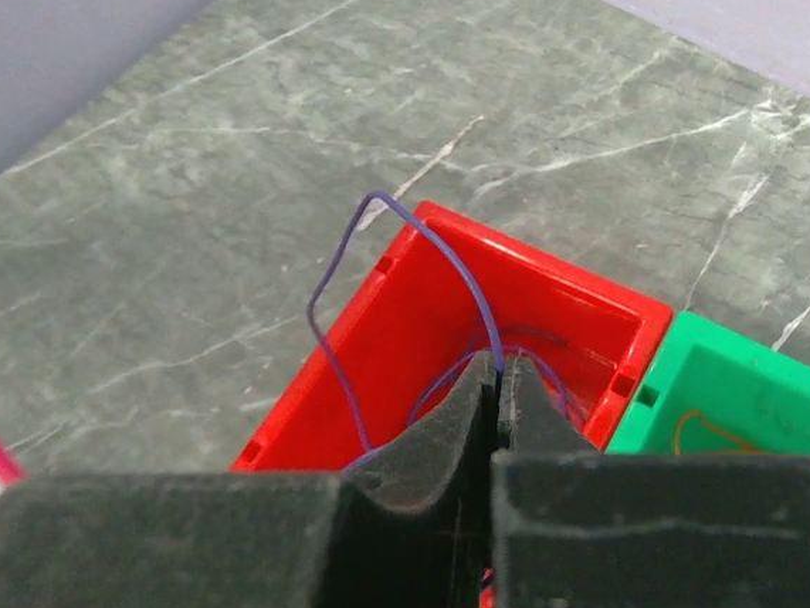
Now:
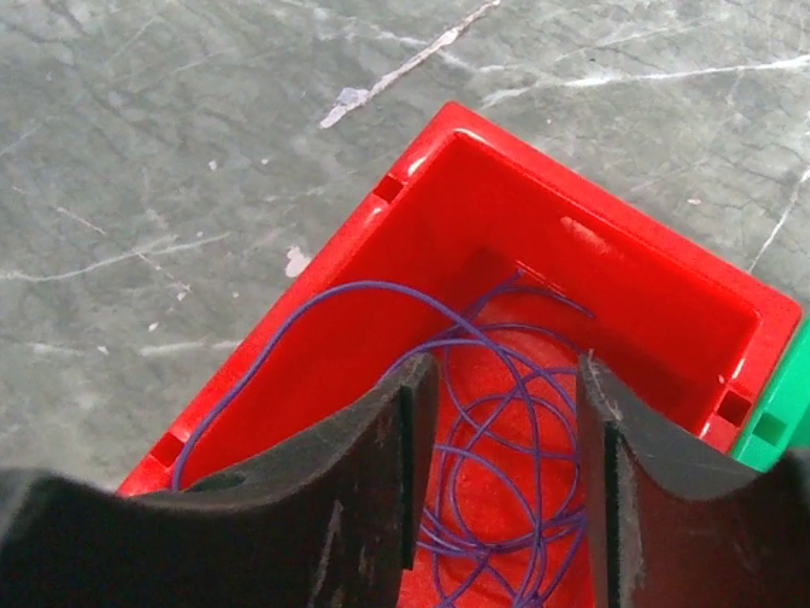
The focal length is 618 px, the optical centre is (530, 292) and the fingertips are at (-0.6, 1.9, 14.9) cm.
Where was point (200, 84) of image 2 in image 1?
[273, 211]
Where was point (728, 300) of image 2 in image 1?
[618, 309]
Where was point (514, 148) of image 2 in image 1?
[468, 224]
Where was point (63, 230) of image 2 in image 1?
[186, 328]
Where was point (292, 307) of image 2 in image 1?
[321, 361]
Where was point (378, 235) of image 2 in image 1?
[378, 298]
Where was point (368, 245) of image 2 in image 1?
[371, 307]
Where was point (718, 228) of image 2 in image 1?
[662, 263]
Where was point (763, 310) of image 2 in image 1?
[645, 313]
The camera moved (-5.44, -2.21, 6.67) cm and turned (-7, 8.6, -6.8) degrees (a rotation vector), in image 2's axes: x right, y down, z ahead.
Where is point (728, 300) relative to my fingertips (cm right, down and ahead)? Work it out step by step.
Match in image 1: (618, 309)
Lens distortion: small
Corrected for the turn = (618, 309) rotated by (7, -8.6, 6.8) degrees = (527, 238)
Disparity in x = 527 − 728 = -201 px
Pixels from centre = 527 − 530 = -3 px
Depth = (focal length × move right − pixels from centre × move ahead) ÷ disparity = (618 × (-5.44) − (-3) × 6.67) ÷ (-201) = (-3361.92 − (-20.01)) ÷ (-201) = -3341.91 ÷ (-201) = 16.6 cm
Right of the camera = (x − centre x) × depth ÷ focal length = (728 − 530) × 16.6 ÷ 618 = 5.3 cm
Down from the camera = (y − centre y) × depth ÷ focal length = (300 − 292) × 16.6 ÷ 618 = 0.2 cm
From the fingertips = (right, down, depth) − fingertips = (5.3, 0.2, 16.6) − (-0.6, 1.9, 14.9) = (5.9, -1.7, 1.7) cm
Between the fingers? no
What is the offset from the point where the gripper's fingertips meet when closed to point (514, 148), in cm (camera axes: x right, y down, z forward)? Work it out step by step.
Match in image 1: (468, 224)
Lens distortion: small
Corrected for the turn = (468, 224) rotated by (7, -8.6, 6.8) degrees = (383, 130)
Disparity in x = 383 − 514 = -131 px
Pixels from centre = 383 − 530 = -147 px
Depth = (focal length × move right − pixels from centre × move ahead) ÷ disparity = (618 × (-5.44) − (-147) × 6.67) ÷ (-131) = (-3361.92 − (-980.49)) ÷ (-131) = -2381.43 ÷ (-131) = 18.2 cm
Right of the camera = (x − centre x) × depth ÷ focal length = (514 − 530) × 18.2 ÷ 618 = -0.5 cm
Down from the camera = (y − centre y) × depth ÷ focal length = (148 − 292) × 18.2 ÷ 618 = -4.2 cm
From the fingertips = (right, down, depth) − fingertips = (-0.5, -4.2, 18.2) − (-0.6, 1.9, 14.9) = (0.1, -6.1, 3.3) cm
Between the fingers? no
